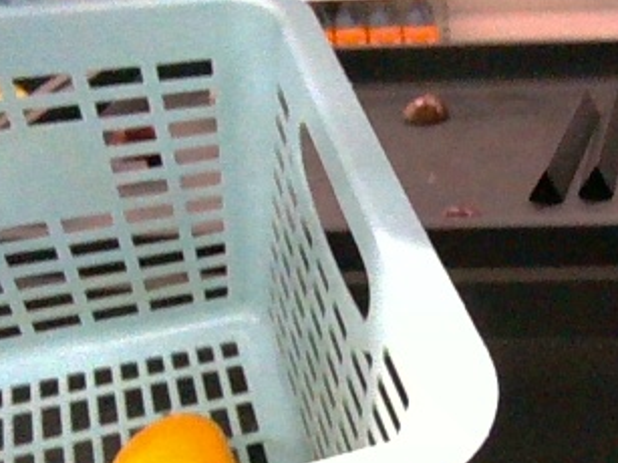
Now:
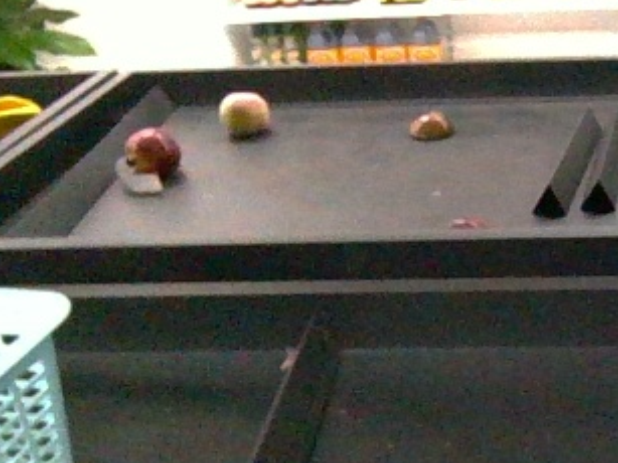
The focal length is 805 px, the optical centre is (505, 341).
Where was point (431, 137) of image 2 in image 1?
[426, 122]
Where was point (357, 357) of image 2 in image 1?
hidden
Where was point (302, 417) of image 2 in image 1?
hidden
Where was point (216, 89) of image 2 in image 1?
hidden
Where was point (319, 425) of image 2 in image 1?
hidden
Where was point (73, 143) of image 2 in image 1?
hidden
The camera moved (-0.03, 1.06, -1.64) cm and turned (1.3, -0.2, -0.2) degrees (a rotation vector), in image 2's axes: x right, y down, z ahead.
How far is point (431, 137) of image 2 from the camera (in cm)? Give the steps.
Match in image 1: (426, 122)
Lens distortion: small
Without the rotation = (426, 122) rotated by (-1.3, 0.2, 0.2) degrees = (430, 141)
Parallax in y = 141 − 137 = 4 px, too small to triangulate
Estimated depth ≈ 134.9 cm
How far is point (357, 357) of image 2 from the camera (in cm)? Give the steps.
Match in image 1: hidden, so can't triangulate
Estimated depth ≈ 82.5 cm
